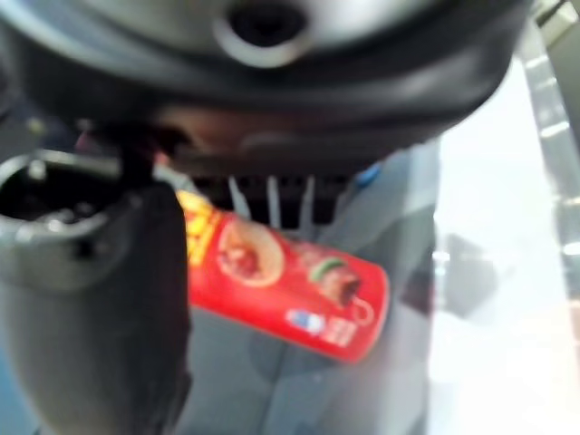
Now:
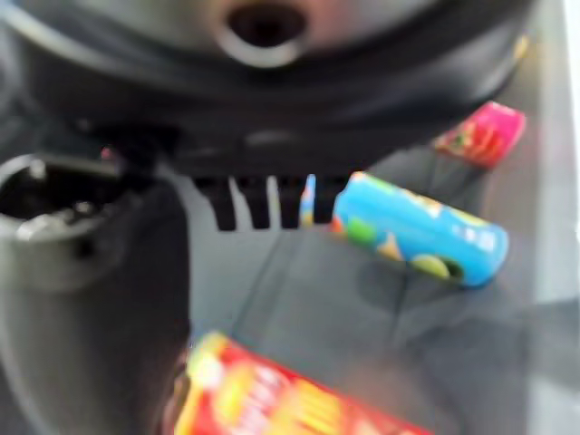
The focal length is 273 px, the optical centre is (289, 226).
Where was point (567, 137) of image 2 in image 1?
hidden
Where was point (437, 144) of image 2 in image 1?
hidden
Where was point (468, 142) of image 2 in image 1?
hidden
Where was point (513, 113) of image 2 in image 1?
hidden
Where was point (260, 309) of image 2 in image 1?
hidden
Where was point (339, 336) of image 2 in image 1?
hidden
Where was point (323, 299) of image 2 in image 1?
hidden
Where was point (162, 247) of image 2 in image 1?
on the gripper
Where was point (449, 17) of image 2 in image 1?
on the gripper
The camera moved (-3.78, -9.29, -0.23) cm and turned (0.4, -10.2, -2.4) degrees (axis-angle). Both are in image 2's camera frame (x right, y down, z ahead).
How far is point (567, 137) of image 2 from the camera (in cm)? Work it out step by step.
In image 1: hidden, so can't triangulate
Estimated depth ≈ 22.1 cm
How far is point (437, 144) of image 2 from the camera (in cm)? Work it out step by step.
In image 1: hidden, so can't triangulate
Estimated depth ≈ 33.1 cm
